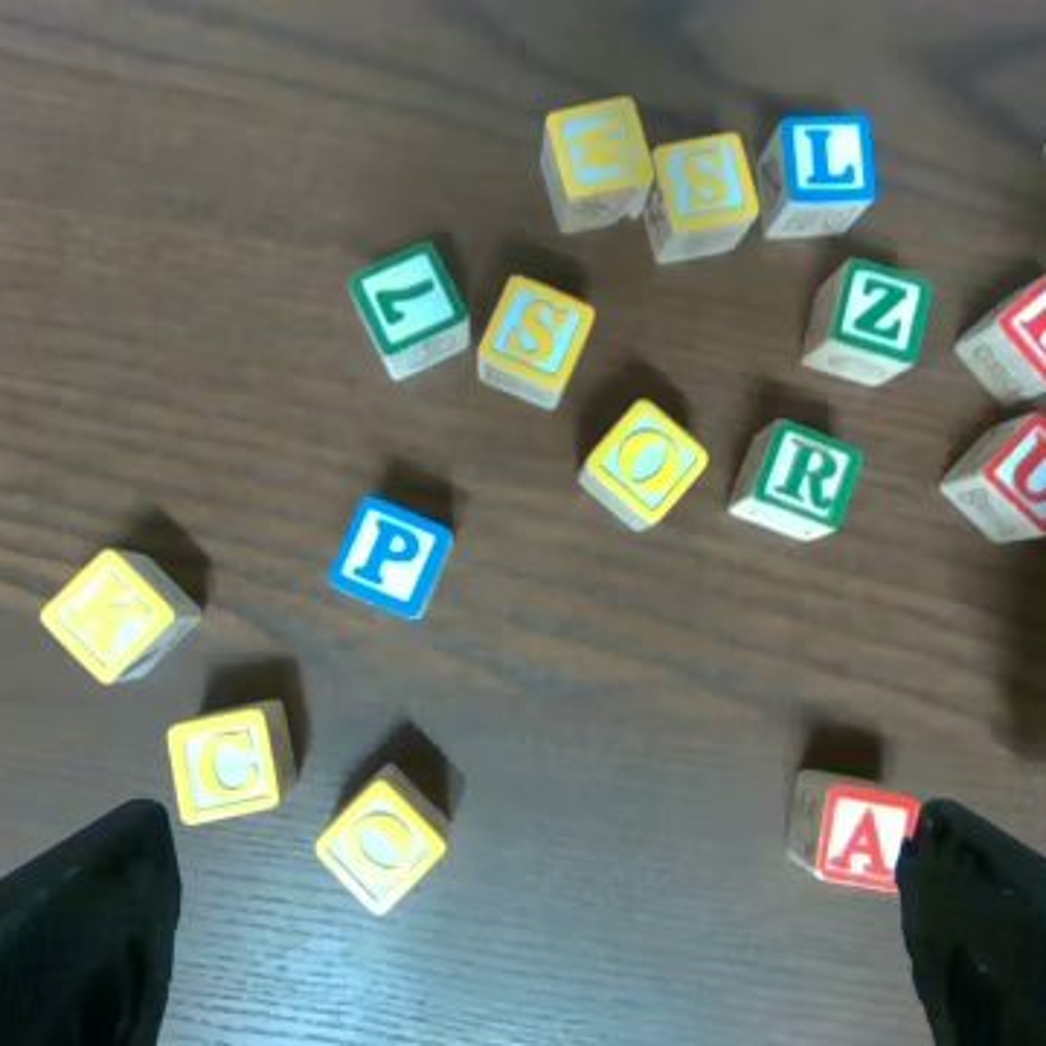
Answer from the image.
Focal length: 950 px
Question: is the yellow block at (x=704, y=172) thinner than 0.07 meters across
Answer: Yep.

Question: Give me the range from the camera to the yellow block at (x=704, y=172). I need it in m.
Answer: Roughly 0.310 meters.

